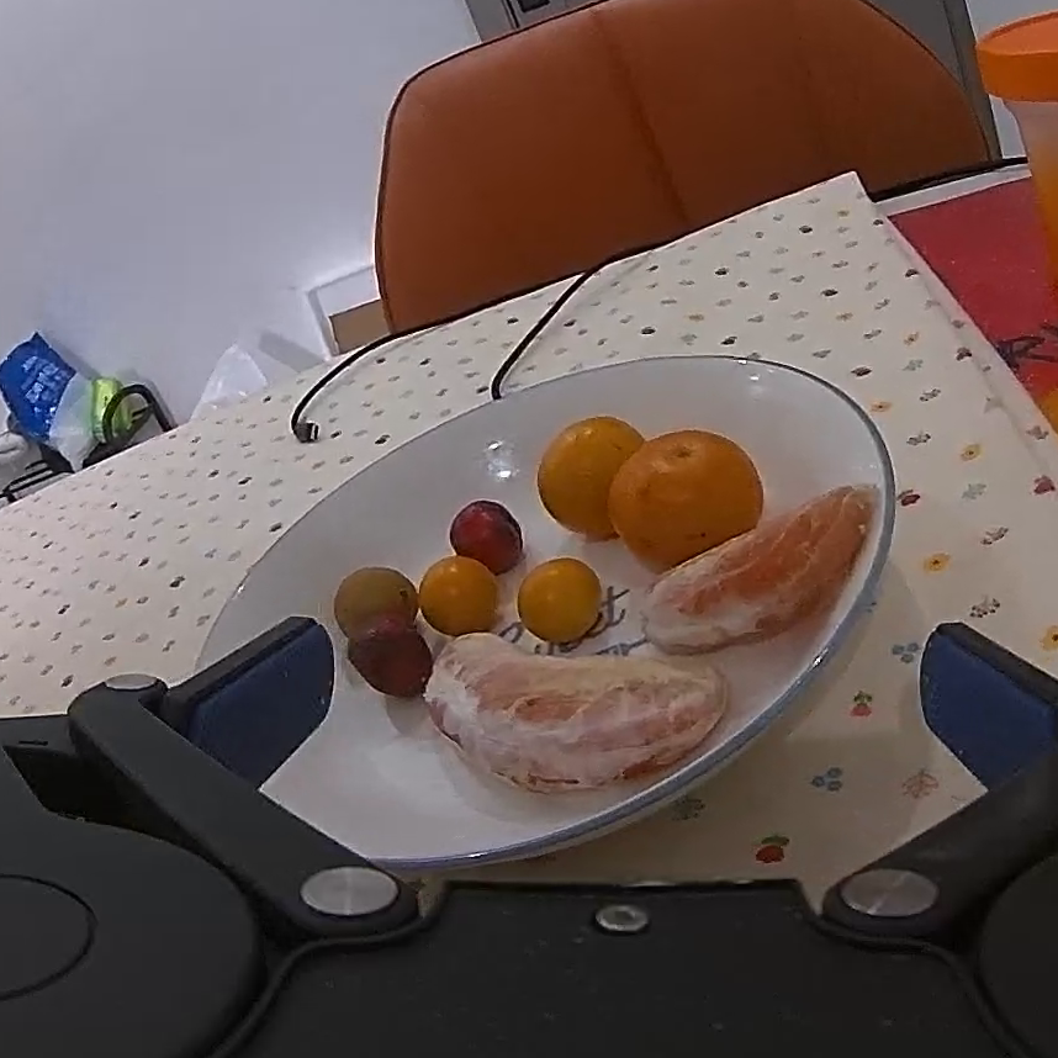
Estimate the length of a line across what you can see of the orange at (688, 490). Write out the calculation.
Physical span ≈ 4.3 cm
Edges: (615, 527), (751, 460)
Apparent span = √((751 − 615)² + (527 − 460)²) = 152 px
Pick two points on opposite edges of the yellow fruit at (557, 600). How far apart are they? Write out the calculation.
Physical span ≈ 2.4 cm
Edges: (518, 592), (601, 609)
Apparent span = √((601 − 518)² + (609 − 592)²) = 85 px
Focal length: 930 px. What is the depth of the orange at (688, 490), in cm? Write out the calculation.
Depth = focal length × physical span ÷ apparent span = 930 × 4.3 ÷ 152 = 26.3 cm
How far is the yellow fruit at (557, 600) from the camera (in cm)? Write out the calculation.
Depth = focal length × physical span ÷ apparent span = 930 × 2.4 ÷ 85 = 26.3 cm
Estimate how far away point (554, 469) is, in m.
0.290
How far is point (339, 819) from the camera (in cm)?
20.1
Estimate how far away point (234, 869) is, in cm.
5.8
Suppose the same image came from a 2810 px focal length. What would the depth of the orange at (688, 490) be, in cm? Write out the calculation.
Depth = focal length × physical span ÷ apparent span = 2810 × 4.3 ÷ 152 = 79.5 cm
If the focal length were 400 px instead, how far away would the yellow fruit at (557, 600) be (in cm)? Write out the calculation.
Depth = focal length × physical span ÷ apparent span = 400 × 2.4 ÷ 85 = 11.3 cm
